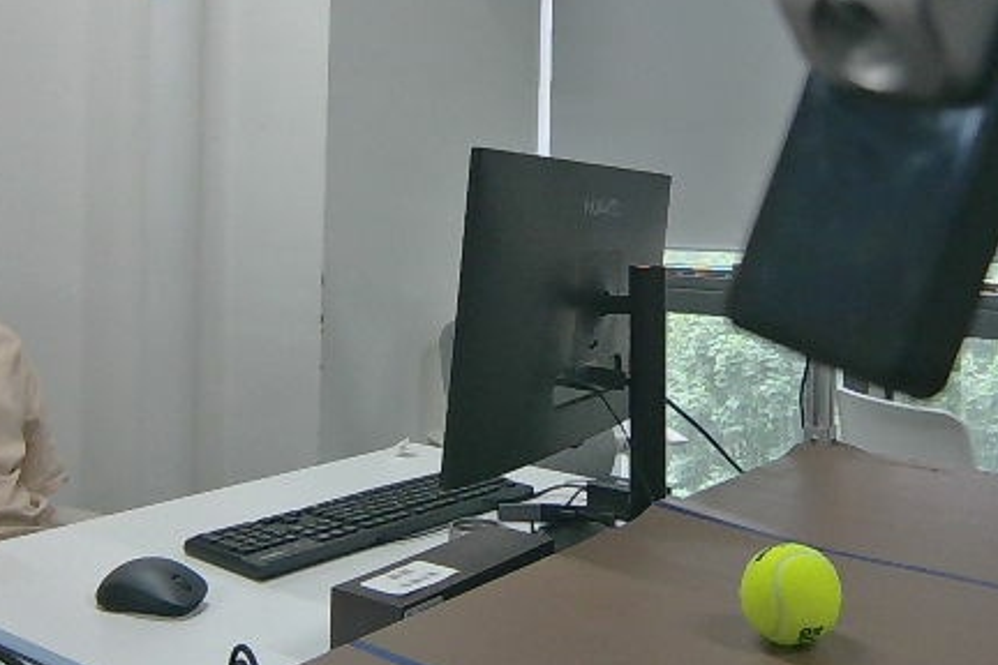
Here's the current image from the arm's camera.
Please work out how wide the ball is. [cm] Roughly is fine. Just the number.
7
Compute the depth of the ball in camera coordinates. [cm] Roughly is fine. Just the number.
72
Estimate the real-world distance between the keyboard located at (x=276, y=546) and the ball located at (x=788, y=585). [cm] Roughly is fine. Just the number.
65
